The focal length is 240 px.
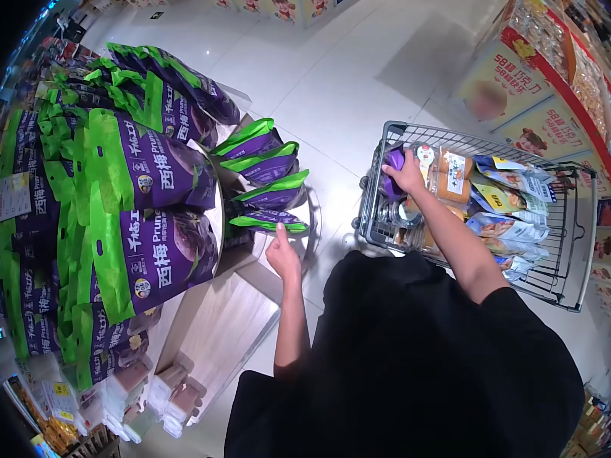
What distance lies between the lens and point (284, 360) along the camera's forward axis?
40.7cm

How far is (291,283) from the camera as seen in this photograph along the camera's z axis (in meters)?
0.473

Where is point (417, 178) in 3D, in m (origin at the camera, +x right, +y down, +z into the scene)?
(0.262, -0.122, 0.501)

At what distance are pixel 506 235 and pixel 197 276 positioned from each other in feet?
2.786

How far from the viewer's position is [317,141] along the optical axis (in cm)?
134.7

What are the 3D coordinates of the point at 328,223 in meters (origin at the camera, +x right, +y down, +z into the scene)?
(0.133, -0.031, 1.369)

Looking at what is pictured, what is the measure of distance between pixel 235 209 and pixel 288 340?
38.5cm

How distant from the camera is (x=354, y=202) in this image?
1.324 metres

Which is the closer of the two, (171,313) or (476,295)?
(476,295)

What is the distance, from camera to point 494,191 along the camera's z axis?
0.536m

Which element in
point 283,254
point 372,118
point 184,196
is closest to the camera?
point 184,196

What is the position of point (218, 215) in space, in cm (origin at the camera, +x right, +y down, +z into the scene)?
(-19.2, -2.9, 49.2)

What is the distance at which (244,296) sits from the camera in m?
0.637

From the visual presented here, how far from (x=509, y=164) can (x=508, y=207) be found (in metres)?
0.129

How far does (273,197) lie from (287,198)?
0.041 meters

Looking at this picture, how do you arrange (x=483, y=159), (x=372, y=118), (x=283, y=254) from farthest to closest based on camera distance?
(x=372, y=118) > (x=483, y=159) > (x=283, y=254)

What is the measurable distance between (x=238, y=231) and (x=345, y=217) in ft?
2.544

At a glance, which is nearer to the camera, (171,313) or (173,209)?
(173,209)

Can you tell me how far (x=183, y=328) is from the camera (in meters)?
0.639

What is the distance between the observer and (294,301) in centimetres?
45.6

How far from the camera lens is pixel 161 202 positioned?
319 mm

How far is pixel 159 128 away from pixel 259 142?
28.1 centimetres
